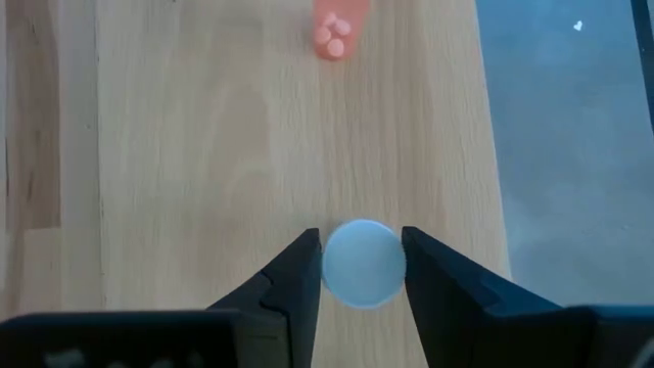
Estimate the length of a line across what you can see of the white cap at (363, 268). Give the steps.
Physical size: about 2.5 cm
Endpoints: (363, 220), (363, 308)
Apparent size = 308 - 220 = 88 px
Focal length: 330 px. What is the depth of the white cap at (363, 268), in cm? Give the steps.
Distance = focal length * physical size / apparent size = 330 * 2.5 / 88 = 9.4 cm
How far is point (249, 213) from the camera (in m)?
0.157
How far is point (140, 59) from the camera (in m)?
0.158
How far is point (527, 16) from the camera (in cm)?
128.4
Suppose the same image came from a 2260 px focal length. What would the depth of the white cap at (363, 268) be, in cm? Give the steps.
Distance = focal length * physical size / apparent size = 2260 * 2.5 / 88 = 64.2 cm
